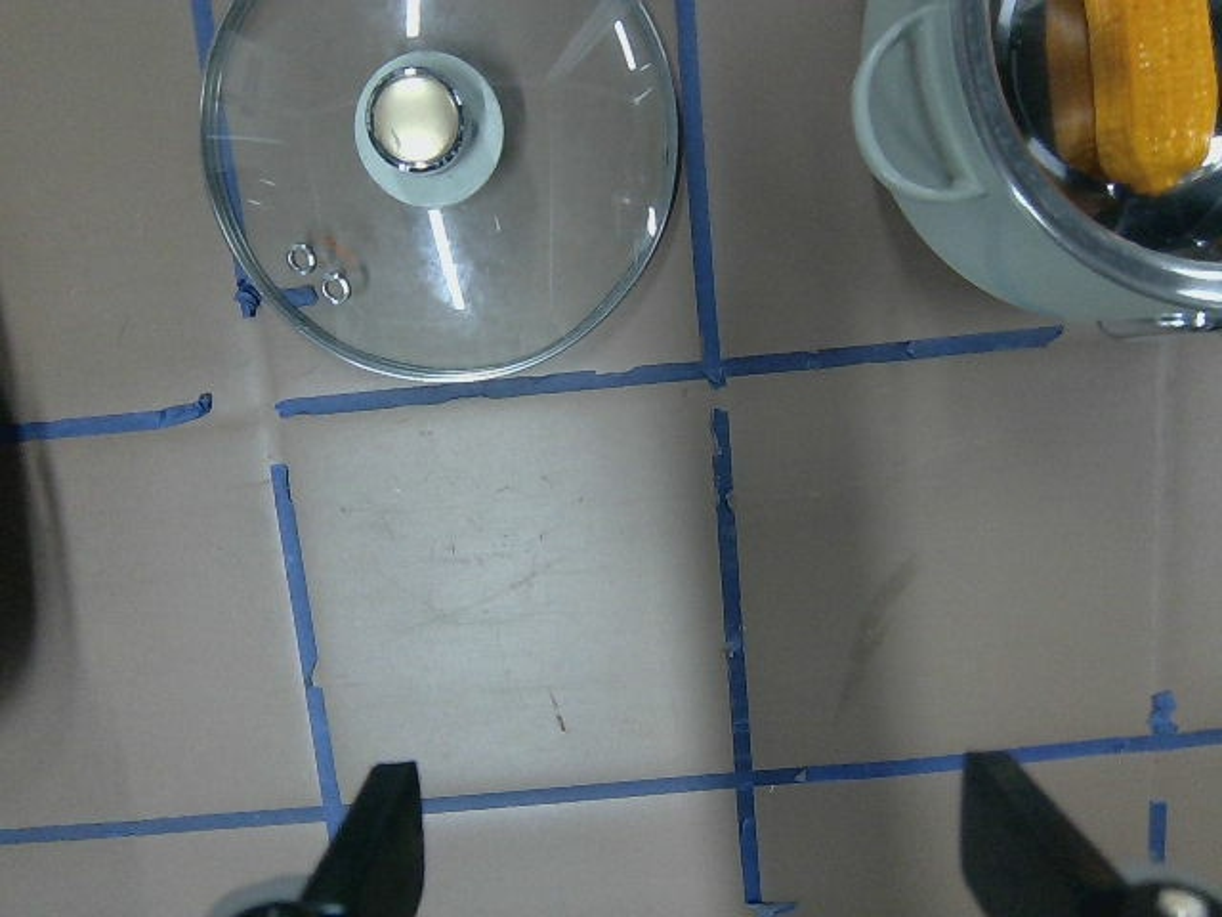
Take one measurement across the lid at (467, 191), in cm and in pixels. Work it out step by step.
True size: about 24.0 cm
Endpoints: (209, 191), (676, 191)
Size in the image = 676 - 209 = 467 px
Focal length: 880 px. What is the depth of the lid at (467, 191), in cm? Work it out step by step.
Depth = focal length * true size / size in the image = 880 * 24.0 / 467 = 45.2 cm
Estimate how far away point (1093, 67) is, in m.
0.38
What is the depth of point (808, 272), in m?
0.46
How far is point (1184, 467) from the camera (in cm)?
47.8
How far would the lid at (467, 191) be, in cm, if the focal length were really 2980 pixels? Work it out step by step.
Depth = focal length * true size / size in the image = 2980 * 24.0 / 467 = 153.1 cm
